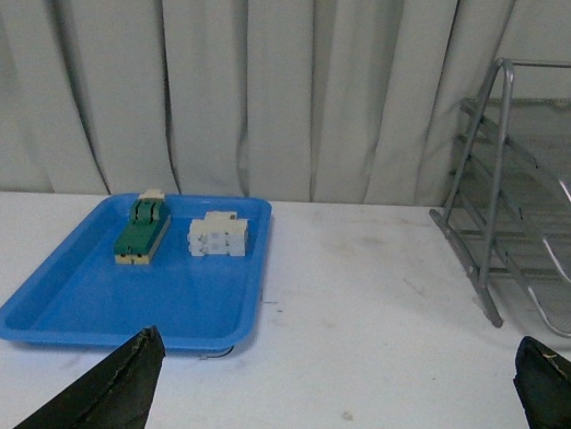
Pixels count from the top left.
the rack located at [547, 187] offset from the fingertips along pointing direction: 29.5 centimetres
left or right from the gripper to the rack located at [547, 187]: right
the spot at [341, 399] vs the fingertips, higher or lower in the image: lower
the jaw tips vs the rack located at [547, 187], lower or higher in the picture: lower
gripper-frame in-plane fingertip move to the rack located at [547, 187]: 22.8 centimetres to the right, 8.9 centimetres down
